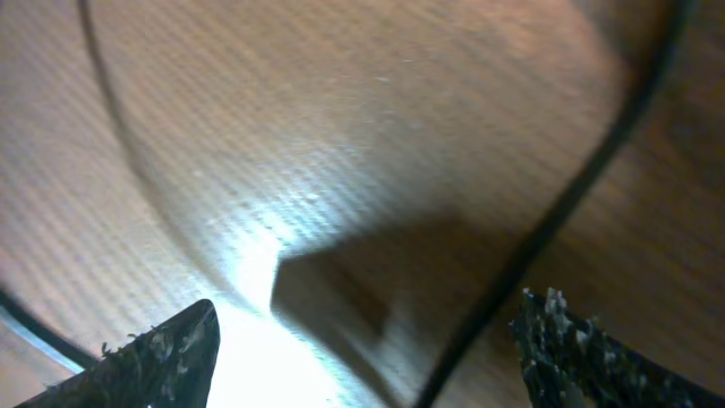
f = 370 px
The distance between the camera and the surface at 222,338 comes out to 0.12 m.
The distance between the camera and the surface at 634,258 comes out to 0.09 m.
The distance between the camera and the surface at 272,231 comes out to 0.12 m.
